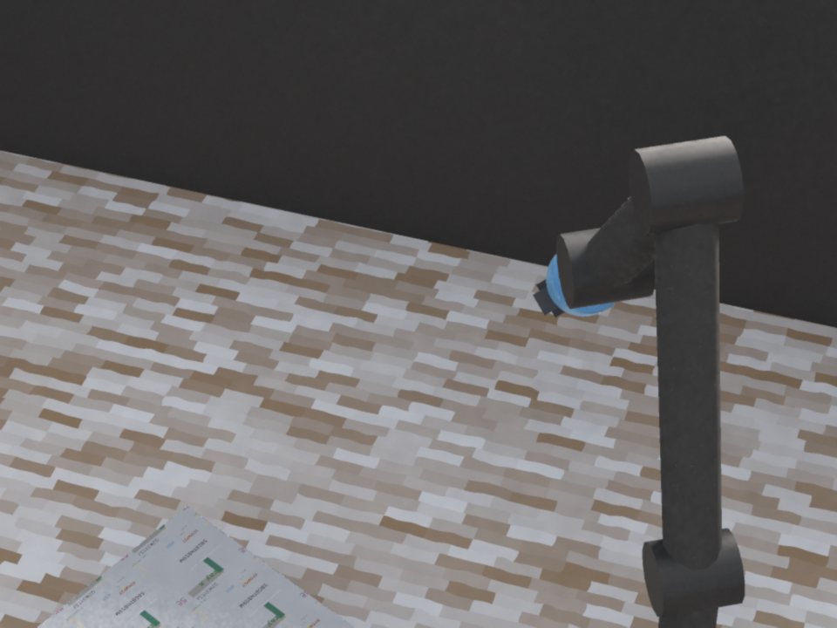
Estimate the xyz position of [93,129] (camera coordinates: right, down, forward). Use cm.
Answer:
(-33.4, -19.0, 199.2)

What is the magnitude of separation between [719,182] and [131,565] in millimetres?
616

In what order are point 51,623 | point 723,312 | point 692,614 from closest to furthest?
1. point 692,614
2. point 51,623
3. point 723,312

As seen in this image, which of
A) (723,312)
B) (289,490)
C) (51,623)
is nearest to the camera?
(51,623)

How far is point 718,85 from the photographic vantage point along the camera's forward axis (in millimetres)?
1686

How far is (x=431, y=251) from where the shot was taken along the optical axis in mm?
1928

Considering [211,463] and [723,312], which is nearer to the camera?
[211,463]

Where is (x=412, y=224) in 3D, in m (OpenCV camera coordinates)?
(-0.006, -0.089, 1.930)

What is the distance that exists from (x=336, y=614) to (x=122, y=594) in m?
0.176

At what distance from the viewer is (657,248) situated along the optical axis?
4.261 ft

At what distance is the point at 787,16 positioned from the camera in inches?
63.52

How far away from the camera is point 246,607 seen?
1.553 m

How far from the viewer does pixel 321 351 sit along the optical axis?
1834mm

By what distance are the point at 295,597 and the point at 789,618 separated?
408 mm

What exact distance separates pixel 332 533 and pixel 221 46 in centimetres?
49.3

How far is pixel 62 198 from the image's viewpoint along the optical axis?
2004mm

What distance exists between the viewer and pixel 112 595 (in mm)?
1566

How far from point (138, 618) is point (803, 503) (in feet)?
1.904

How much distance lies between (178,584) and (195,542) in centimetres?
4.5

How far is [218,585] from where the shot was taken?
61.78 inches

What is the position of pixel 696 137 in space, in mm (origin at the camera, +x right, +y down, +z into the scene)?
(249, -158, 1734)

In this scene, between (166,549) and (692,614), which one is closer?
(692,614)

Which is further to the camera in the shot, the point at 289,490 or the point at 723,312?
the point at 723,312
